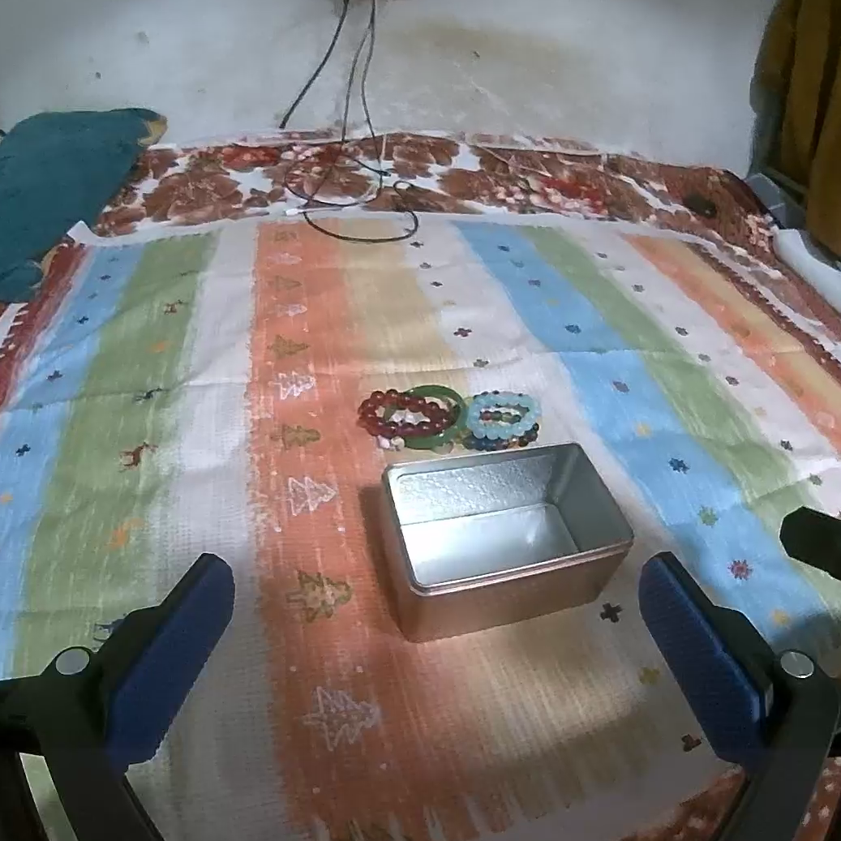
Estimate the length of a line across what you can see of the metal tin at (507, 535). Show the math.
Actual size ≈ 11.0 cm
Endpoints: (493, 452), (522, 619)
Size in the image = √((522 − 493)² + (619 − 452)²) = 169 px
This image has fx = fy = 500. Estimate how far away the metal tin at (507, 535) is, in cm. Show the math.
Distance from the camera = focal length × actual size ÷ size in the image = 500 × 11.0 ÷ 169 = 32.5 cm
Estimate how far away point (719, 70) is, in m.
0.956
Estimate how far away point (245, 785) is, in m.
0.195
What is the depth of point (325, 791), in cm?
20.1
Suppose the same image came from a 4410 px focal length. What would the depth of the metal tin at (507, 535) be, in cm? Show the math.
Distance from the camera = focal length × actual size ÷ size in the image = 4410 × 11.0 ÷ 169 = 287.0 cm
